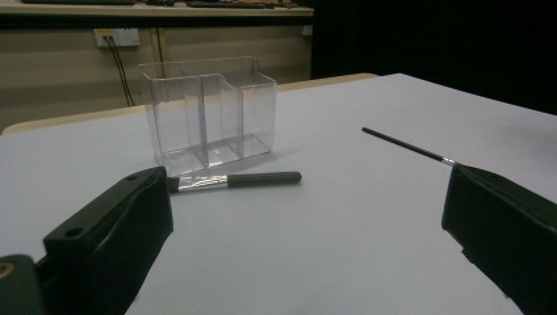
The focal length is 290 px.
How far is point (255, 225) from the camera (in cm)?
23.9
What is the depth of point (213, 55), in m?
1.57
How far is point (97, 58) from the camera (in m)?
1.24
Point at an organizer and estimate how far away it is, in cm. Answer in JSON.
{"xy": [209, 96], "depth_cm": 26.7}
